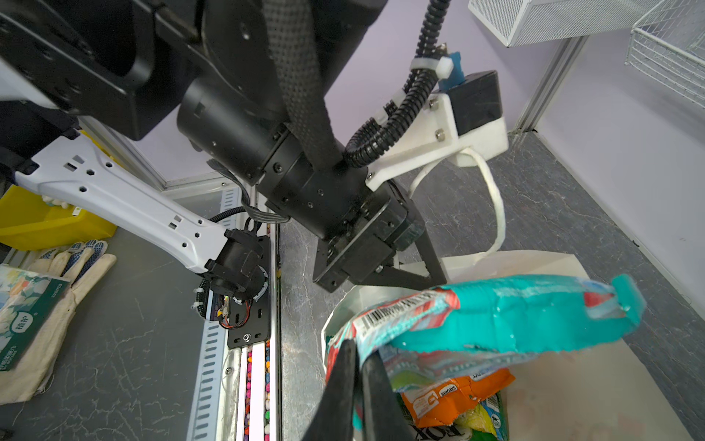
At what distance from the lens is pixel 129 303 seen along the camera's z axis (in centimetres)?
47.5

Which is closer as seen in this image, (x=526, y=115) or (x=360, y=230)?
(x=360, y=230)

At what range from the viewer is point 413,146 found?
0.527ft

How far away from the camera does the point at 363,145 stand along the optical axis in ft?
0.480

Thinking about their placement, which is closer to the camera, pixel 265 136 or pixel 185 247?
pixel 265 136

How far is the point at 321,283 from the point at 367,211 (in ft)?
0.179

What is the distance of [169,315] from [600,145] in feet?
3.133

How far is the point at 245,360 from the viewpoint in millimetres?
416

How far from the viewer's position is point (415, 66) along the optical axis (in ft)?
0.469

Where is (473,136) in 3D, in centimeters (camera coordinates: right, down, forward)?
(7.2, -4.4, 15.4)

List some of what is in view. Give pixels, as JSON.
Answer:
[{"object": "teal bag", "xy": [515, 319]}, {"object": "orange bag", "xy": [454, 397]}, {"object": "yellow bin", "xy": [38, 223]}]

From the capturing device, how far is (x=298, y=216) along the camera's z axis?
0.158 metres

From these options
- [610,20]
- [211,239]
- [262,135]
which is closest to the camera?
[262,135]

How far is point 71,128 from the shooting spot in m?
0.260

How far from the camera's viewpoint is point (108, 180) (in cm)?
27.7

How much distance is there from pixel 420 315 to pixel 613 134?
2.317ft

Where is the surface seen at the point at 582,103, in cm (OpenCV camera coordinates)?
(52.7, -23.6, 57.5)

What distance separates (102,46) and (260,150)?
0.244ft
